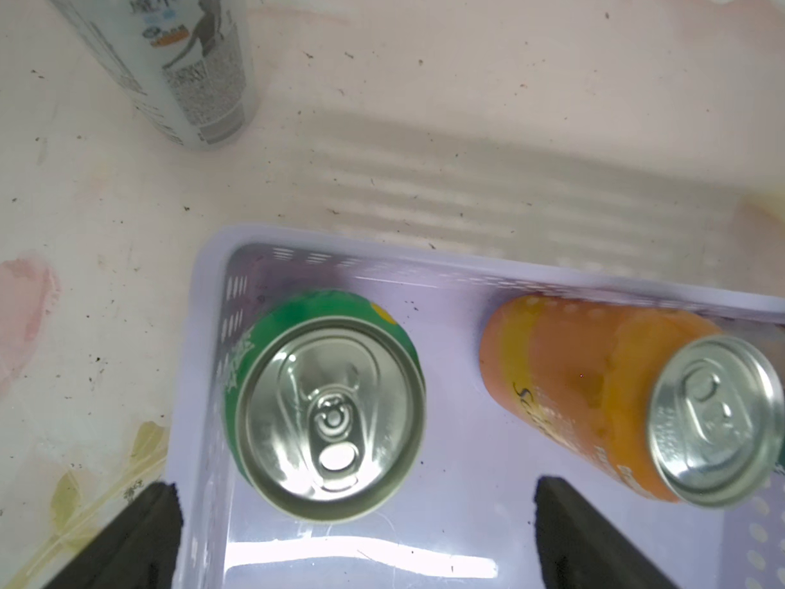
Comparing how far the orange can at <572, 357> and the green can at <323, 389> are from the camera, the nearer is the green can.
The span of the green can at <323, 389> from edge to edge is 6 cm.
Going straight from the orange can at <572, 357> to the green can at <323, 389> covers 11 cm.
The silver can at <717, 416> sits 15 cm from the camera.
